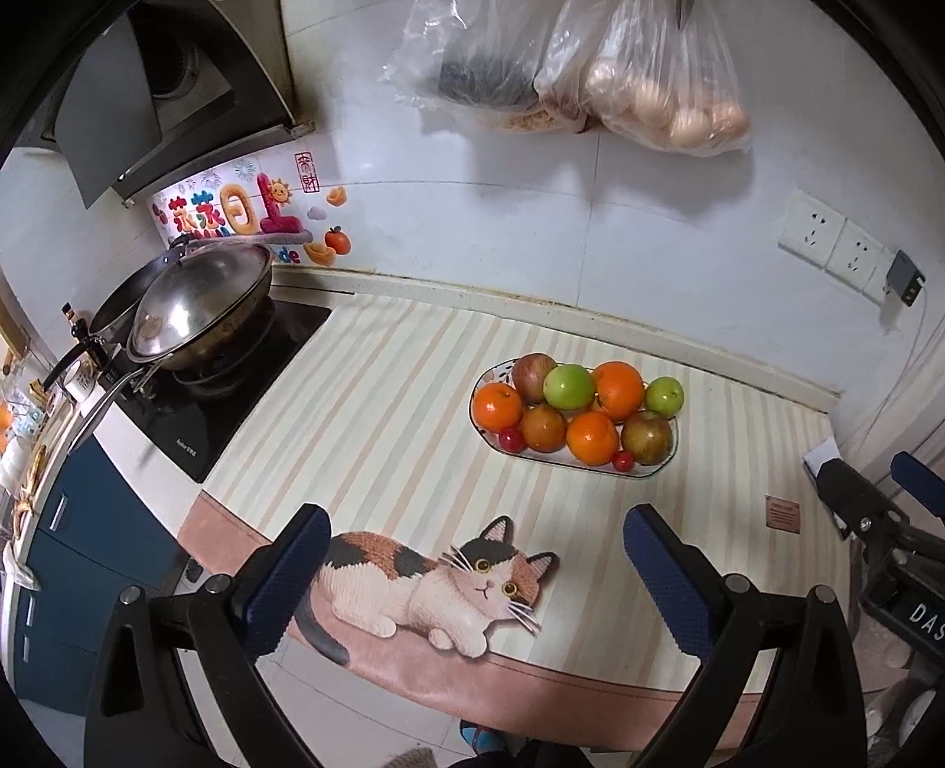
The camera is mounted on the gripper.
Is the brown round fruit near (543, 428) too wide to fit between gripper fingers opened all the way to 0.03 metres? Yes
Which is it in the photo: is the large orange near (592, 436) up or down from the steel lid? Down
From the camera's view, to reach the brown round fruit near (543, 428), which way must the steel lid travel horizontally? Right
